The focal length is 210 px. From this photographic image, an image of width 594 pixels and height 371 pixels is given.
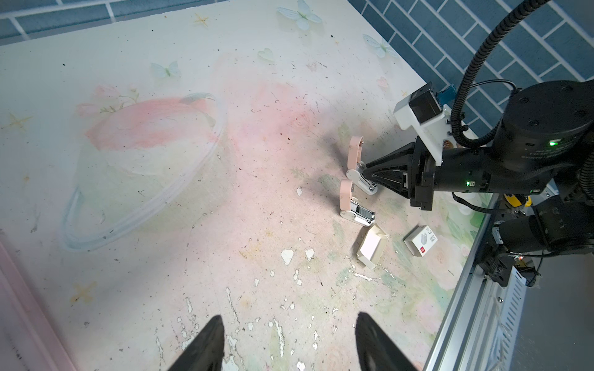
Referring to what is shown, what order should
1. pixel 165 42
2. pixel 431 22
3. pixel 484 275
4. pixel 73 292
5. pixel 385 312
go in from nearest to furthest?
pixel 73 292 < pixel 385 312 < pixel 165 42 < pixel 484 275 < pixel 431 22

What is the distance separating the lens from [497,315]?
37.8 cm

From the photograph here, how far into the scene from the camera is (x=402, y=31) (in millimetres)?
620

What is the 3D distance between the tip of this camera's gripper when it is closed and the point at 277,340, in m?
0.20

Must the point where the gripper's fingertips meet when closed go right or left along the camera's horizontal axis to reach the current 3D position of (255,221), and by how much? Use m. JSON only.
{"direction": "left", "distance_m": 0.048}

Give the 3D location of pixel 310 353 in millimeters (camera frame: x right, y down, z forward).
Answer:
(28, 180, 267)

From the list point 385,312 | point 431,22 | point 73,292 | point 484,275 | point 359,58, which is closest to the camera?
point 73,292

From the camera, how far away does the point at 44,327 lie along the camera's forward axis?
0.20 metres

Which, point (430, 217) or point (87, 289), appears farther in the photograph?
point (430, 217)

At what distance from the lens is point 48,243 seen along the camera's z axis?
22.6cm

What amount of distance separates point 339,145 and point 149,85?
13.09 inches

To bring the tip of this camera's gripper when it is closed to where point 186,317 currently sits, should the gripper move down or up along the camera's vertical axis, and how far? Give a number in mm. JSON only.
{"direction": "down", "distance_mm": 72}

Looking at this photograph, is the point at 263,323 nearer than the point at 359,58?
Yes

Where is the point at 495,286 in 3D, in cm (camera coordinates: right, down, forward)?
(39.8, 15.0, 40.1)

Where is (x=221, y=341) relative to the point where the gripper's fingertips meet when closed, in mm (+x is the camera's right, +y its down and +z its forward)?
(-27, 3, -8)

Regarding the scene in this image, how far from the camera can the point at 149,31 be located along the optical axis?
361 millimetres

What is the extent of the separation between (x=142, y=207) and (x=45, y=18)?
12.93 inches

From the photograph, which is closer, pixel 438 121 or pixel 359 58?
pixel 438 121

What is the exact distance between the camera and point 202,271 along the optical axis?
0.857ft

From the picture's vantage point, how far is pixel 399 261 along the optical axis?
1.165 ft

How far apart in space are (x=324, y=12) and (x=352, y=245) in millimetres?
572

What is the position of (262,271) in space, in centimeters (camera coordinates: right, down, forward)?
(-3.6, 8.7, 28.2)

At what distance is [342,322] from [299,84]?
410 millimetres

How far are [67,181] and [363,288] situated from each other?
413mm

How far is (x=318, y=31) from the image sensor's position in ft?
1.68

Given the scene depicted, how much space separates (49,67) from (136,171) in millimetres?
190

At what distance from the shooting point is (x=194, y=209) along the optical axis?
283 millimetres
